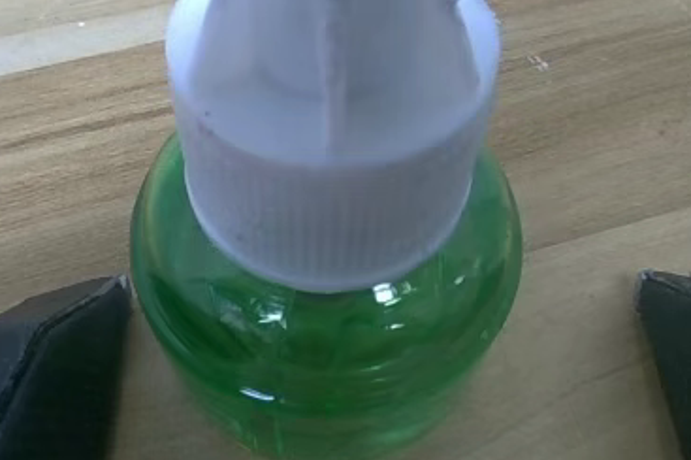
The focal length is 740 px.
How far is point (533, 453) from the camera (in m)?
0.096
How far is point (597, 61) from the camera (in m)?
0.136
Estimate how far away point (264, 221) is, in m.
0.064
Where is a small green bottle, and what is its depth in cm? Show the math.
Position in the image: (328, 236)
Endpoints: (177, 125), (486, 125)
Size in pixels = 486 - 177 = 309 px
Actual size ≈ 2.6 cm
Distance = focal length * actual size / size in pixels = 740 * 2.6 / 309 = 6.2 cm
